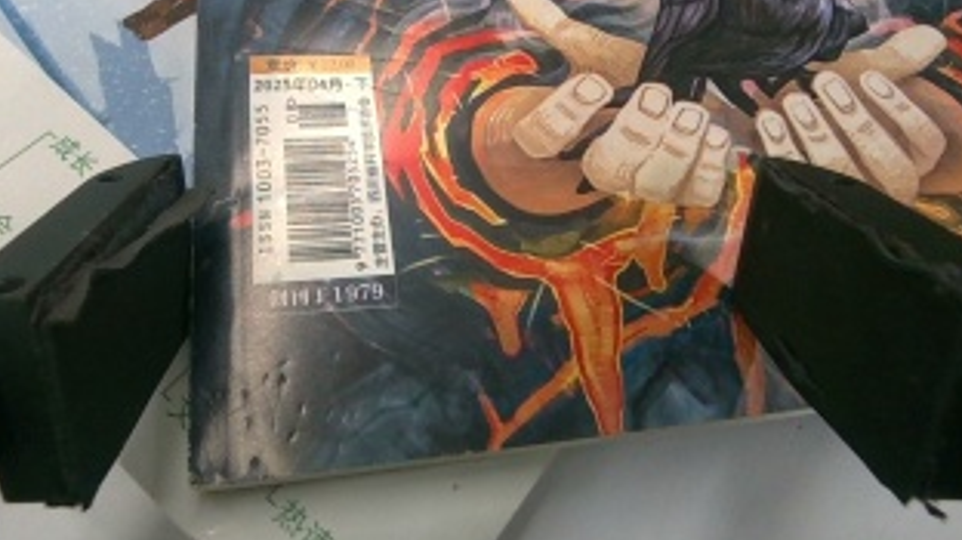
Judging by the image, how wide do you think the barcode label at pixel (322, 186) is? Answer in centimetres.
1.8 cm
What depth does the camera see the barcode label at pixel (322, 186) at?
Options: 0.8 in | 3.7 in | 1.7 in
3.7 in
